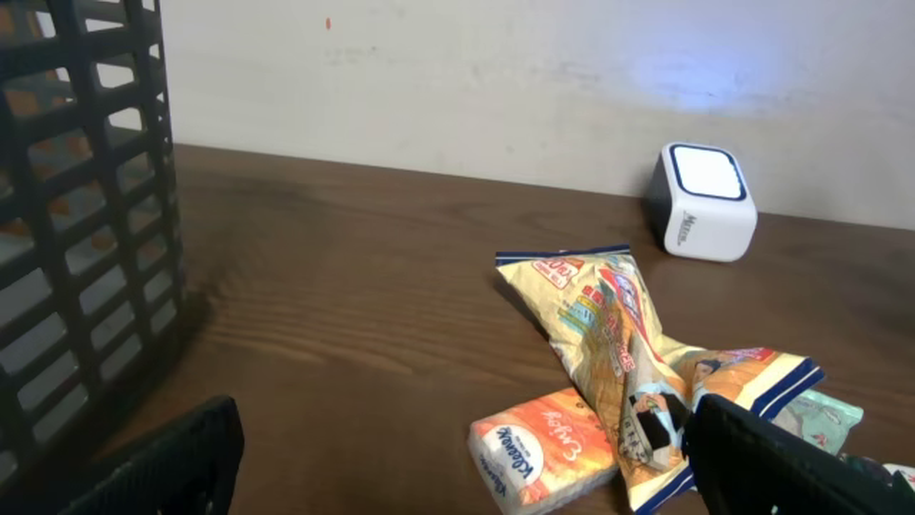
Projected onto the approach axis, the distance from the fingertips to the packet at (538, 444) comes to 4 inches.
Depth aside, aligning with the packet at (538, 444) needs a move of 2 inches to the right and 5 inches down.
